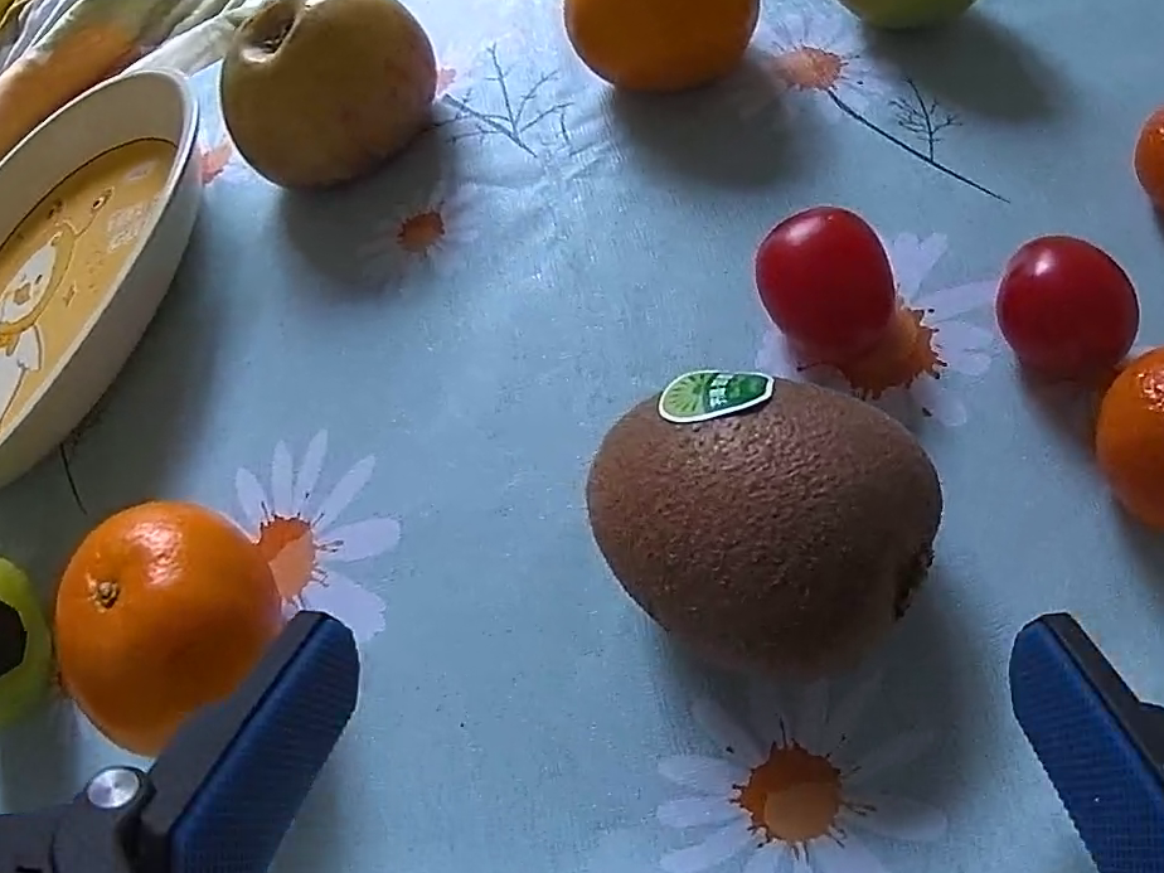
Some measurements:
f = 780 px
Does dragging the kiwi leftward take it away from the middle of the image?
no
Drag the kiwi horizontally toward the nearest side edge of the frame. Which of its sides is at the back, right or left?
left
